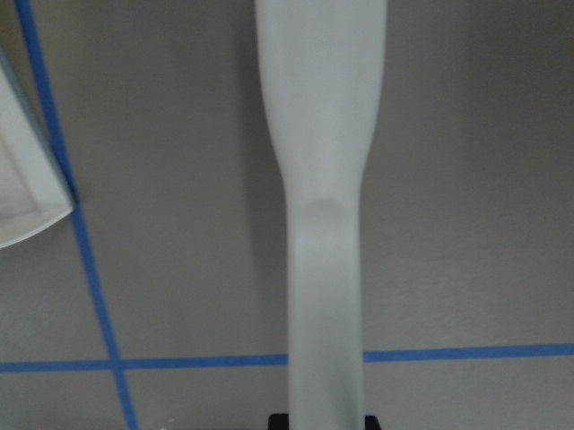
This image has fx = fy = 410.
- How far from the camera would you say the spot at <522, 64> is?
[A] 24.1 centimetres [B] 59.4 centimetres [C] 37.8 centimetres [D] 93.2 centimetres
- A
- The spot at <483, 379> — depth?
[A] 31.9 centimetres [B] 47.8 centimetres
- A
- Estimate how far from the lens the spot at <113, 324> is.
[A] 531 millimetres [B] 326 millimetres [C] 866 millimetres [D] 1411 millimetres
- B
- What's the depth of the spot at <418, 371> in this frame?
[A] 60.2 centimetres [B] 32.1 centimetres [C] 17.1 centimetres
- B
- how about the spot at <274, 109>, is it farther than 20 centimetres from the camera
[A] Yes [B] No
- B
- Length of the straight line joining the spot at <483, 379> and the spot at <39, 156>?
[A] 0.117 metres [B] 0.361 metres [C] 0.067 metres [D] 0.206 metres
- B
